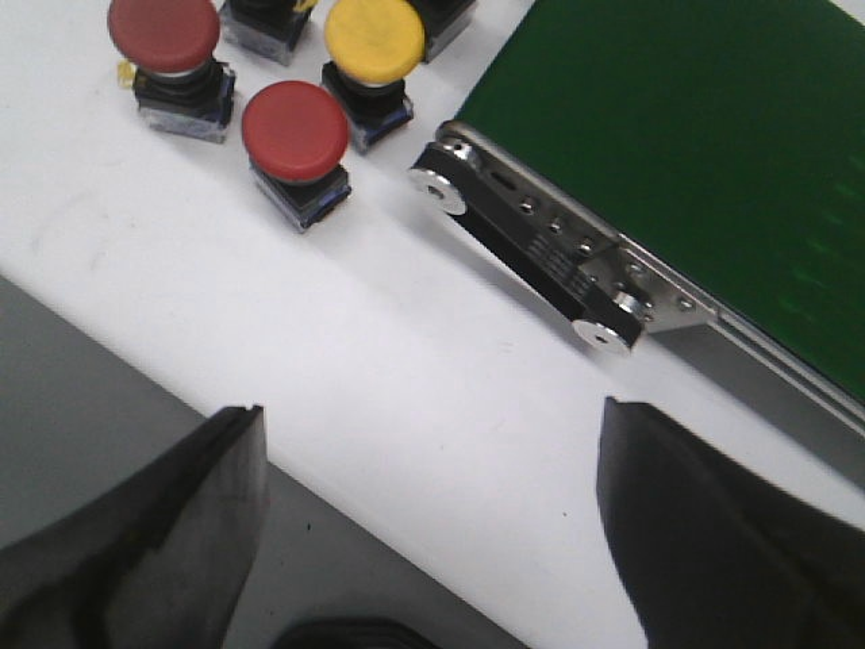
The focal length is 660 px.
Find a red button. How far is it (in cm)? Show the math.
Location: (295, 127)
Endpoints: (242, 131), (348, 131)
Apparent size = 348 − 242 = 106 px
Actual size ≈ 3.8 cm
Distance from the camera = focal length × actual size / apparent size = 660 × 3.8 / 106 = 23.7 cm
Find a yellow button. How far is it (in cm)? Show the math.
Location: (373, 37)
Endpoints: (326, 41), (423, 41)
Apparent size = 423 − 326 = 97 px
Actual size ≈ 3.7 cm
Distance from the camera = focal length × actual size / apparent size = 660 × 3.7 / 97 = 25.2 cm
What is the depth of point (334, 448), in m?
0.296
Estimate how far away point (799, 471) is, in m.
0.332
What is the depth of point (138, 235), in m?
0.298
